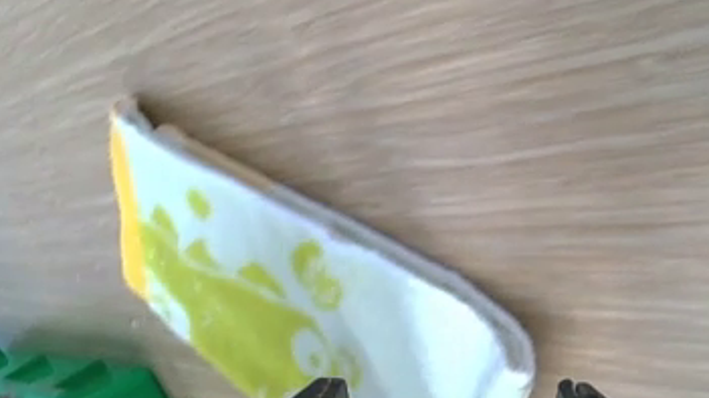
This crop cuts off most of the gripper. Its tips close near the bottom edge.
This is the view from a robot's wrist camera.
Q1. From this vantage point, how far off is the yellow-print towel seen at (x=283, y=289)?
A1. 33.9cm

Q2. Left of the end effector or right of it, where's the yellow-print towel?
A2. left

